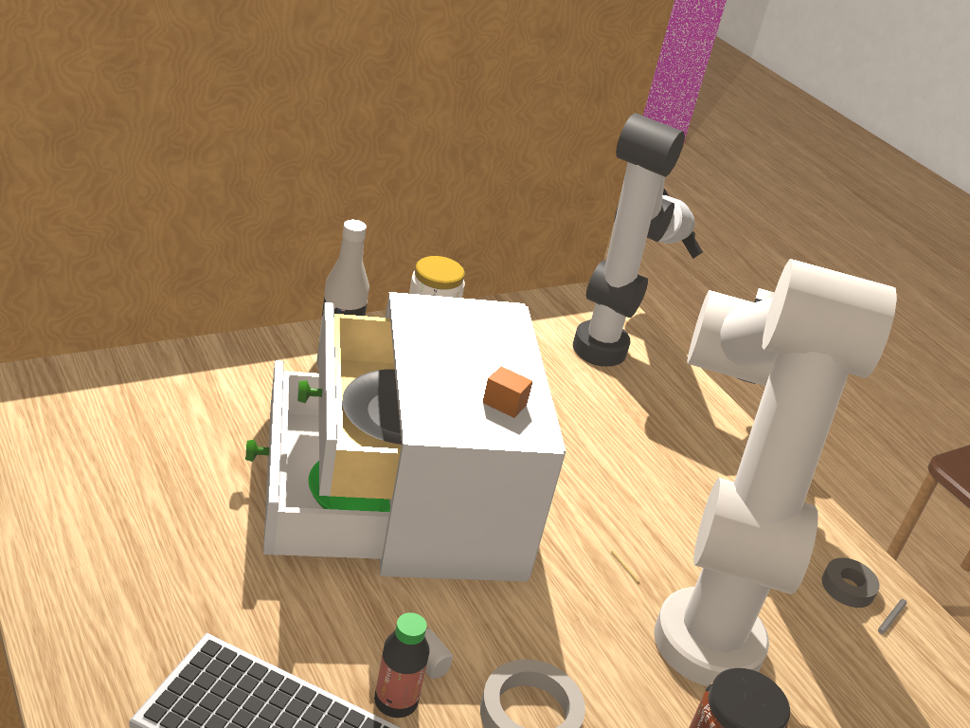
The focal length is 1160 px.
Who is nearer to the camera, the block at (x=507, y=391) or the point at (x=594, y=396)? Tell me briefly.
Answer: The block at (x=507, y=391) is nearer.
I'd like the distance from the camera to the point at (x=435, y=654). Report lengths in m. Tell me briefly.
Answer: Around 1.23m.
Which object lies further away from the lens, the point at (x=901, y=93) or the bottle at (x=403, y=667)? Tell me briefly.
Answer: The farther one is the point at (x=901, y=93).
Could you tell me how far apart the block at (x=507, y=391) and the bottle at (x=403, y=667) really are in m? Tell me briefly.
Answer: Around 0.33m.
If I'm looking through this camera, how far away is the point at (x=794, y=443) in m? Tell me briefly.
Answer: The camera is 1.19m from the point at (x=794, y=443).
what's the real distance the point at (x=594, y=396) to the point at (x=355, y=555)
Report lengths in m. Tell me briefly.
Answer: ~0.51m
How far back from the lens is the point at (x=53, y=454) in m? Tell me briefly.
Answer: It's roughly 1.43m from the lens.
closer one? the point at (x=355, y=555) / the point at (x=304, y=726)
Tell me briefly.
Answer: The point at (x=304, y=726) is nearer the lens.
